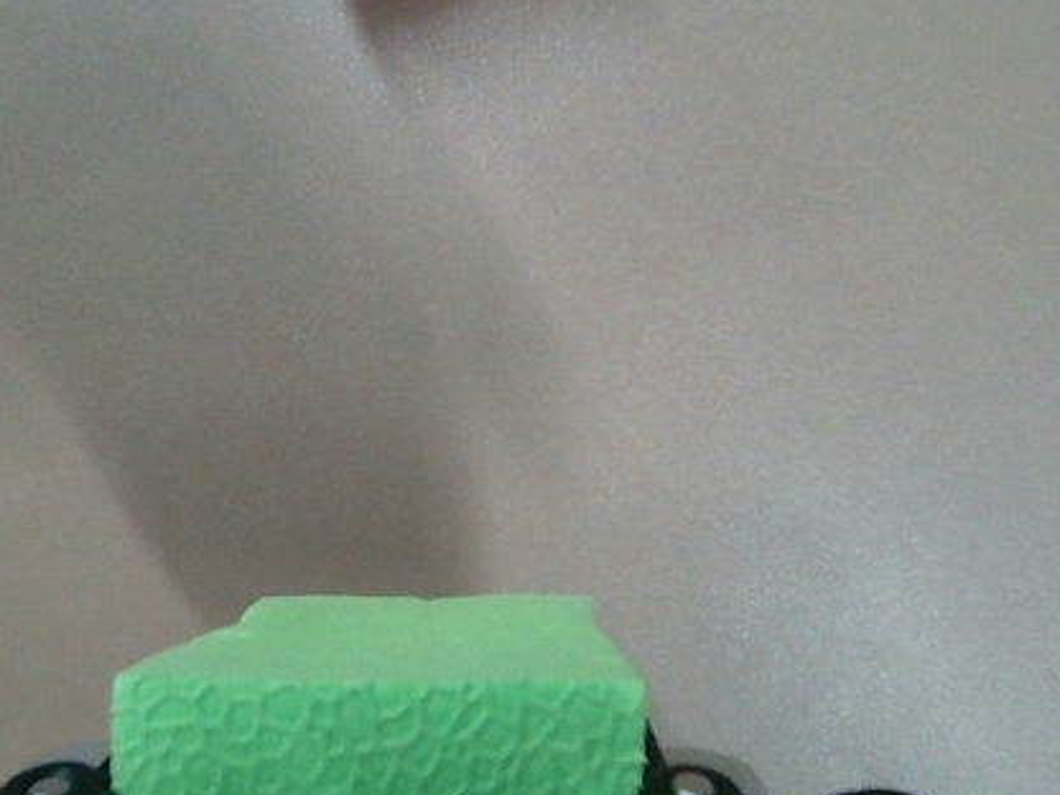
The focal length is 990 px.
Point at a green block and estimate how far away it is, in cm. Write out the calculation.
Location: (352, 773)
Edge pixels: (113, 774), (640, 774)
Span in the image = 640 - 113 = 527 px
Physical span ~ 6.1 cm
Distance = focal length * physical span / span in the image = 990 * 6.1 / 527 = 11.5 cm
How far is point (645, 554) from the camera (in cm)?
22.4
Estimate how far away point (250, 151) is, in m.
0.224
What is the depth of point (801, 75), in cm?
21.5
